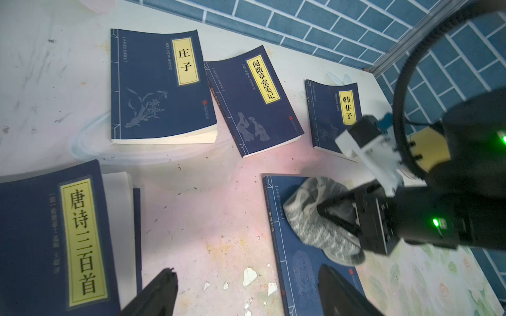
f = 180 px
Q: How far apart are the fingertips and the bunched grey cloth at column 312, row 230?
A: 18.8 cm
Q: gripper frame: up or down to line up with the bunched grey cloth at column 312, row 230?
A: down
